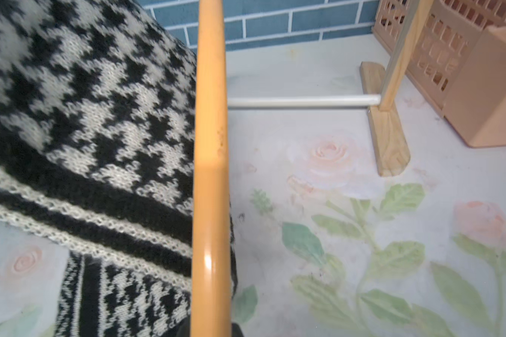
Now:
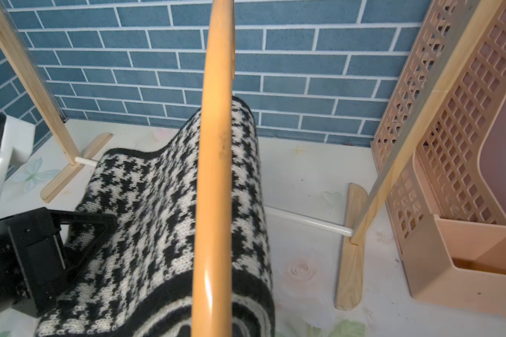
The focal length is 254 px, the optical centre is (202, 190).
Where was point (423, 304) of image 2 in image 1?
[483, 150]
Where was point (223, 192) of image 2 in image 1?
moved
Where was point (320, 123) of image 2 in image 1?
[312, 18]
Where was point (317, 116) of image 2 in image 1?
[309, 9]
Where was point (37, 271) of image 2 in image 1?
moved
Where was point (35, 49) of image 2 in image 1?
out of view
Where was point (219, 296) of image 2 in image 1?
moved
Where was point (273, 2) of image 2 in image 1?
out of view
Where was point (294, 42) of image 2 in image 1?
out of view
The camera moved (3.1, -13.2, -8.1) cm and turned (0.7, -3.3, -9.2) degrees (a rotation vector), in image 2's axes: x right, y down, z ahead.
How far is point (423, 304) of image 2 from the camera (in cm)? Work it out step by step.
Same point in image 1: (483, 150)
Lens distortion: small, but non-square pixels can throw off triangulation
Depth by eye ≈ 34.7 cm
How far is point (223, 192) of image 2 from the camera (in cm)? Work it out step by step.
Same point in image 1: it moved, so can't triangulate
Depth by eye ≈ 7.6 cm
